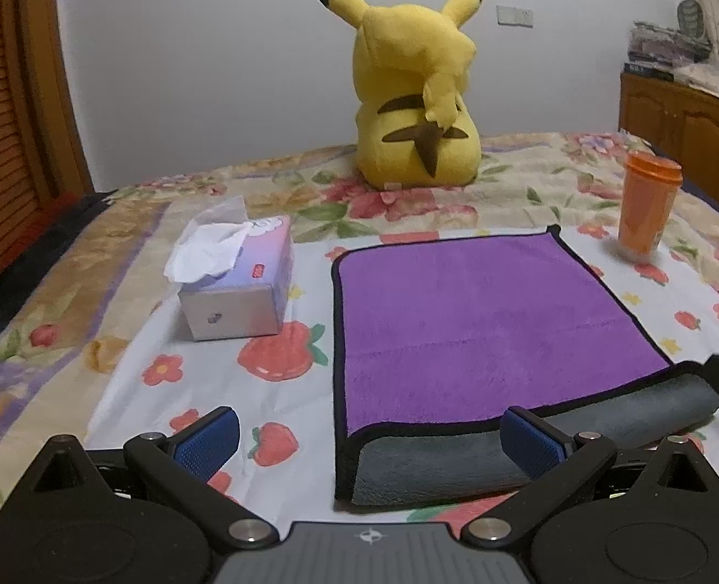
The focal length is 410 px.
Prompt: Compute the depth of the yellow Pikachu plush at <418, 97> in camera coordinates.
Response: 0.648m

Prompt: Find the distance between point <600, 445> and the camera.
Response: 0.083m

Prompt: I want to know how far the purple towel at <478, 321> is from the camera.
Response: 0.357m

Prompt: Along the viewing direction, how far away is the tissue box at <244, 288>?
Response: 0.344m

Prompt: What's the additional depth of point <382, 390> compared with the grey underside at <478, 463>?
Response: 0.073m

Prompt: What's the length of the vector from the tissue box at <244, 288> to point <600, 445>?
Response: 0.309m

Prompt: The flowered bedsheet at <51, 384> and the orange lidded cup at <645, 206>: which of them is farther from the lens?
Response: The orange lidded cup

